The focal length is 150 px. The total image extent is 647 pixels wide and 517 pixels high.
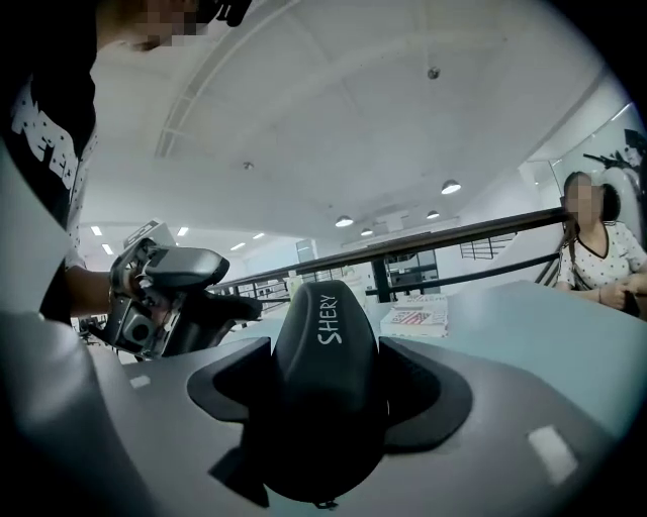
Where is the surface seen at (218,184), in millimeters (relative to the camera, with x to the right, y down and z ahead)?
(-2326, -1753, 2811)

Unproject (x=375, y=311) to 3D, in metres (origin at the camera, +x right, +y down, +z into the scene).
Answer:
(0.219, 0.204, 0.599)

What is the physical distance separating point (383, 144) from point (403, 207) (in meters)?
3.689

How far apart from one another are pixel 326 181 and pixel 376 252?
12.834 ft

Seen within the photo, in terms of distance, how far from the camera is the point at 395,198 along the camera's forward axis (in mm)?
5265

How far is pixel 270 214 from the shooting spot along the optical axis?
171.12 inches

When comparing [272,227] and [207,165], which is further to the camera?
[272,227]

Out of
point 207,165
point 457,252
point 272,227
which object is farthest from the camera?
point 457,252

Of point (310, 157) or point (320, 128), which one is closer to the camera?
point (320, 128)

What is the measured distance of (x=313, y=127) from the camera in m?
2.353

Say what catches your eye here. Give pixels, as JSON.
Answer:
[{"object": "case", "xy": [327, 353]}]

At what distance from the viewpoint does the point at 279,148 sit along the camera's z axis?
268.5 cm

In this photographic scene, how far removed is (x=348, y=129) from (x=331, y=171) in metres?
1.210

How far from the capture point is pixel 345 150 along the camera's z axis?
3033mm

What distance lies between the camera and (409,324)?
1.100 ft

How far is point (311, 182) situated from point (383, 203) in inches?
124.04

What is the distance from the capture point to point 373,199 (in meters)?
5.203

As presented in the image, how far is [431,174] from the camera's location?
12.778ft
